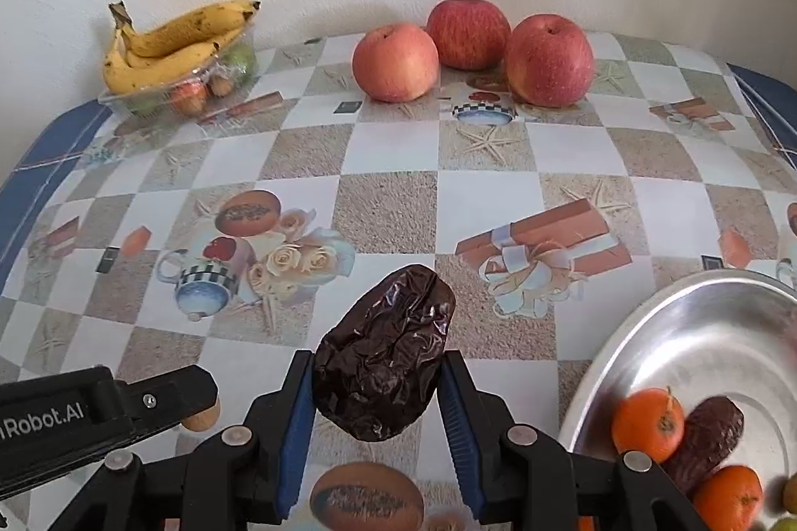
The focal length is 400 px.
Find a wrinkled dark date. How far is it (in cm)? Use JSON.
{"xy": [377, 362], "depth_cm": 10.4}
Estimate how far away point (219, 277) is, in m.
0.240
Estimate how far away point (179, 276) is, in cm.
24.7
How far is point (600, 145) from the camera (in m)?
0.240
